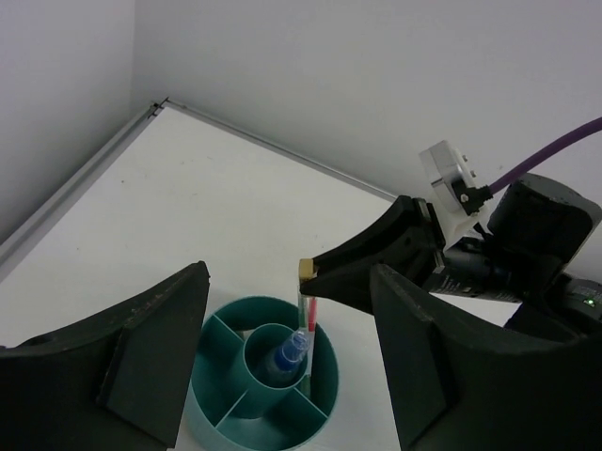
### Give me the range from the camera to the point at column 59, row 33. A rough figure will do.
The point at column 59, row 33 lies at roughly 51 centimeters from the camera.

### From the point at column 134, row 271, how far is the point at column 59, row 33? A rough figure will do.
The actual distance between the point at column 134, row 271 and the point at column 59, row 33 is close to 35 centimeters.

### How long would a straight line from the point at column 359, row 192 to the point at column 279, row 97 be? A rough figure will do.
From the point at column 359, row 192 to the point at column 279, row 97 it is 25 centimeters.

### Is the point at column 175, row 320 in front of the point at column 359, row 192, as seen from the camera? True or false?
true

### Camera-to-point at column 166, row 359 range? A rough figure will do.
The point at column 166, row 359 lies at roughly 11 centimeters from the camera.

